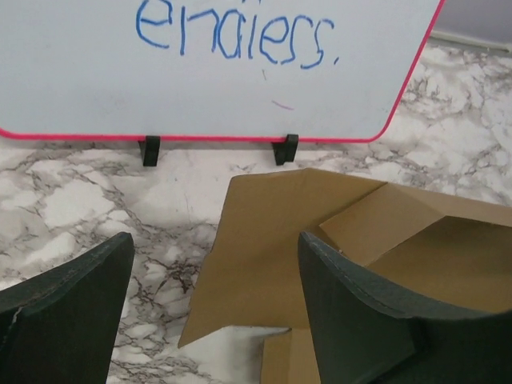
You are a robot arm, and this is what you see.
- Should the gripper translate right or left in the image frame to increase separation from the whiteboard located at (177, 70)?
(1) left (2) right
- (2)
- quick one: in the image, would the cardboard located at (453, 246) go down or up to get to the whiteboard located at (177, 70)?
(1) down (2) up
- (2)
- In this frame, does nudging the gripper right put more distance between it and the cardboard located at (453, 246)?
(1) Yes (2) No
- (2)
